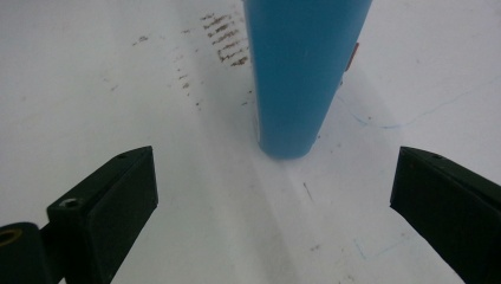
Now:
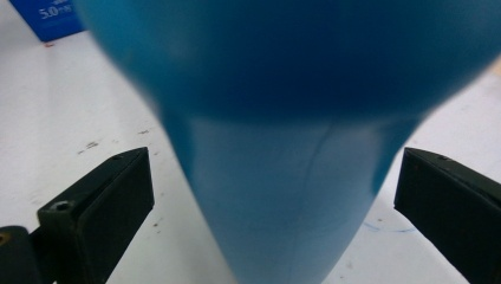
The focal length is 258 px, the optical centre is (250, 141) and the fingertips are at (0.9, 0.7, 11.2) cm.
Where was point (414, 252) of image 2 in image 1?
[389, 142]
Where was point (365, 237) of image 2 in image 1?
[355, 128]
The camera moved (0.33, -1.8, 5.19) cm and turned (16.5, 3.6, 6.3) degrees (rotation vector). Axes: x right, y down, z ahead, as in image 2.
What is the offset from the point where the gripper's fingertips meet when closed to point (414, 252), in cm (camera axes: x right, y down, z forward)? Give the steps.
Same point in image 1: (389, 142)
Lens distortion: small
Without the rotation = (389, 142) rotated by (-16.5, -3.6, -6.3) degrees = (376, 202)
Shift in y = 202 - 252 = -50 px
Pixels from centre = 202 - 141 = 61 px
Depth = (focal length × move down - pixels from centre × move ahead) / shift = (258 × (-1.8) - 61 × 5.19) / (-50) = (-464.4 - 316.59) / (-50) = -780.99 / (-50) = 15.6 cm
Right of the camera = (x - centre x) × depth / focal length = (414 - 250) × 15.6 / 258 = 9.9 cm
Down from the camera = (y - centre y) × depth / focal length = (252 - 141) × 15.6 / 258 = 6.7 cm
Offset = (right, down, depth) - fingertips = (9.9, 6.7, 15.6) - (0.9, 0.7, 11.2) = (9.0, 6.0, 4.4) cm
Is that point where the fingertips would close? no
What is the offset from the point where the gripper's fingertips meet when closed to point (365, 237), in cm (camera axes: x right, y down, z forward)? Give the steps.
Same point in image 1: (355, 128)
Lens distortion: small
Without the rotation = (355, 128) rotated by (-16.5, -3.6, -6.3) degrees = (341, 192)
Shift in y = 192 - 237 = -45 px
Pixels from centre = 192 - 141 = 51 px
Depth = (focal length × move down - pixels from centre × move ahead) / shift = (258 × (-1.8) - 51 × 5.19) / (-45) = (-464.4 - 264.69) / (-45) = -729.09 / (-45) = 16.2 cm
Right of the camera = (x - centre x) × depth / focal length = (365 - 250) × 16.2 / 258 = 7.2 cm
Down from the camera = (y - centre y) × depth / focal length = (237 - 141) × 16.2 / 258 = 6.0 cm
Offset = (right, down, depth) - fingertips = (7.2, 6.0, 16.2) - (0.9, 0.7, 11.2) = (6.3, 5.3, 5.0) cm
Is that point where the fingertips would close? no
